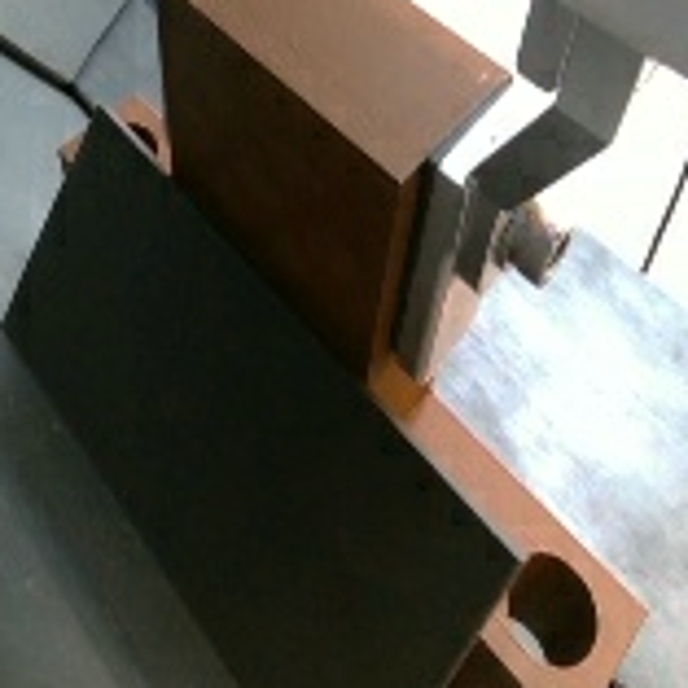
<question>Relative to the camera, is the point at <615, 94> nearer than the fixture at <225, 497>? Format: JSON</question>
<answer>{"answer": true}</answer>
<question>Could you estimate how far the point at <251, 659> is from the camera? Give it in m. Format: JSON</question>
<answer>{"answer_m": 0.129}</answer>
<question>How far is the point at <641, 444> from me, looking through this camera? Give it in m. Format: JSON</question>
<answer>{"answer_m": 0.387}</answer>
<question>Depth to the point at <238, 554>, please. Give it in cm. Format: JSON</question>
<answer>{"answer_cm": 13.2}</answer>
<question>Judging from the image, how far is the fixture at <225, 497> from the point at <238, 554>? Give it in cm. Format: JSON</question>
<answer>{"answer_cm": 0.9}</answer>
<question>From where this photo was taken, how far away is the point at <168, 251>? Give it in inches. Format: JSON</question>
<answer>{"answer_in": 5.7}</answer>
